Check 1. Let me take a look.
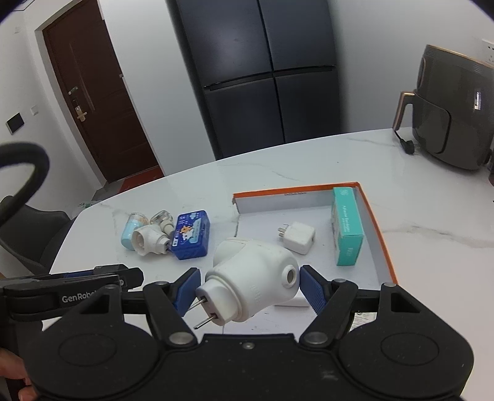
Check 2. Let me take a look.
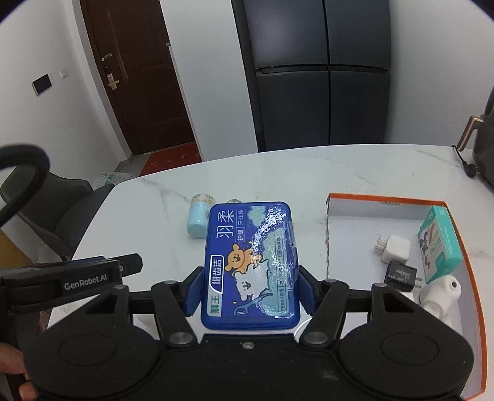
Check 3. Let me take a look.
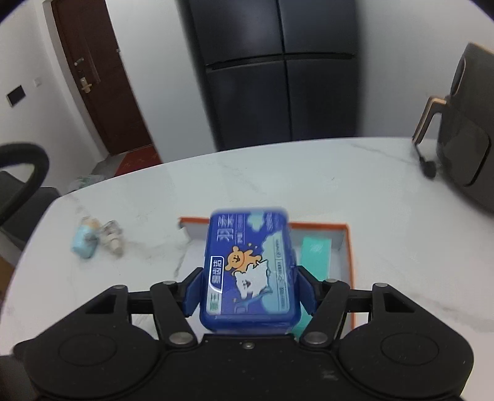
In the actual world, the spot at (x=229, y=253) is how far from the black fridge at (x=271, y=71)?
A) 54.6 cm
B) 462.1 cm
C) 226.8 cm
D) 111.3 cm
D
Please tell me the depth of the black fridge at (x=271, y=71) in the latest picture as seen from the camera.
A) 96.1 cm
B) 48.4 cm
A
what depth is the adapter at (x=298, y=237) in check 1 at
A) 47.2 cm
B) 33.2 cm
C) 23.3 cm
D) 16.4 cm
B
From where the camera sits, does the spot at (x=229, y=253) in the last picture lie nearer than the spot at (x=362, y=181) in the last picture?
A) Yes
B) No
A
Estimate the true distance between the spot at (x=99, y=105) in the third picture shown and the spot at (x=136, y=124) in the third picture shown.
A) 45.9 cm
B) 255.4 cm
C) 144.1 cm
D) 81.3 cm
A
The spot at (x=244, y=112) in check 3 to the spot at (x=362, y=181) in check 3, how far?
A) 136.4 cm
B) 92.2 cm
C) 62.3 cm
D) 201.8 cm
B
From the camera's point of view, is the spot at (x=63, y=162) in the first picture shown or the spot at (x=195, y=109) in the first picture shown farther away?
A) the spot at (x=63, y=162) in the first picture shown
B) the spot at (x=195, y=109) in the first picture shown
A
